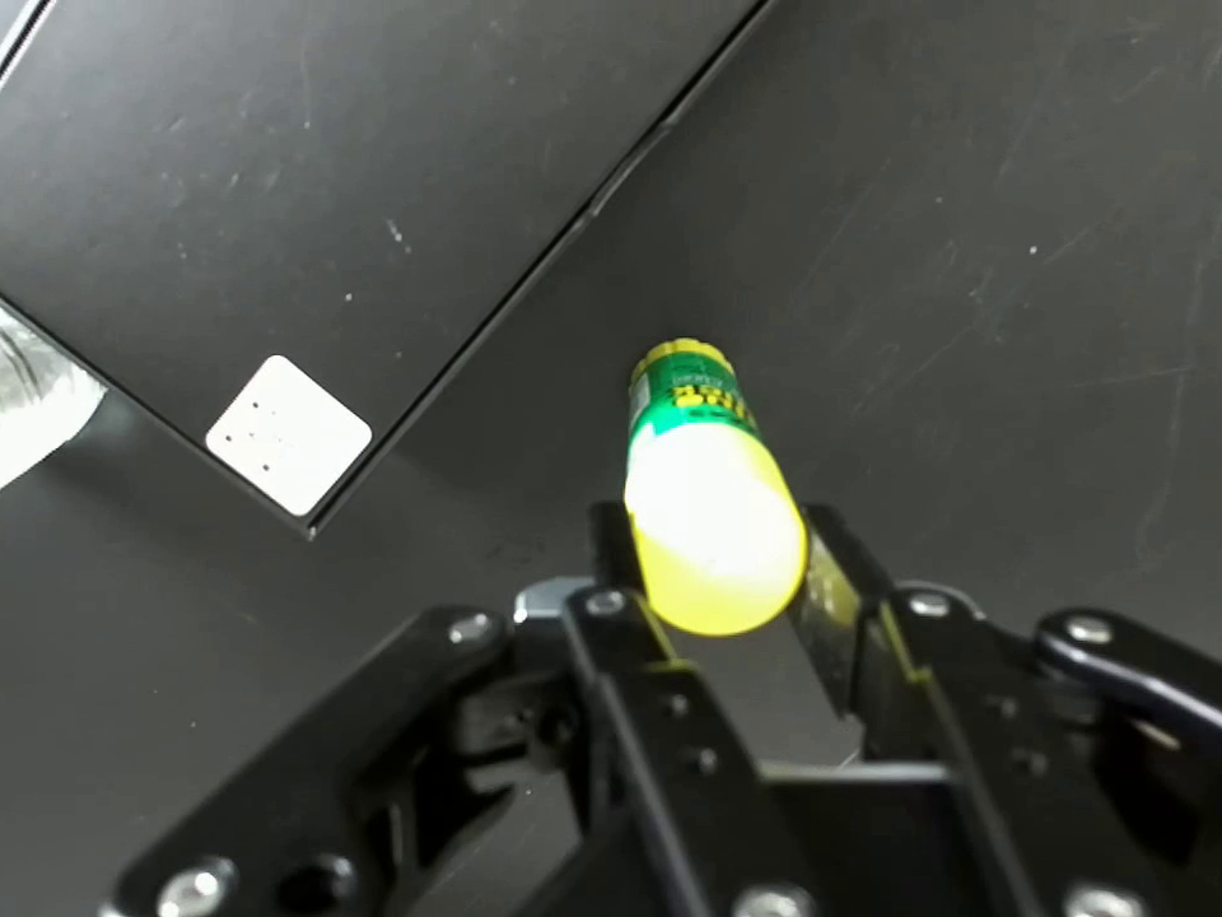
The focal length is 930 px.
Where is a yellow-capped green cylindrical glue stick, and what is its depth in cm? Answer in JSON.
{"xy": [717, 524], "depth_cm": 15.4}
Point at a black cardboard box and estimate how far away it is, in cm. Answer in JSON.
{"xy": [259, 189], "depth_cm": 17.5}
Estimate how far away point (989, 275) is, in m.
0.256
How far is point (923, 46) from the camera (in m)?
0.237
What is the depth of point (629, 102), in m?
0.170
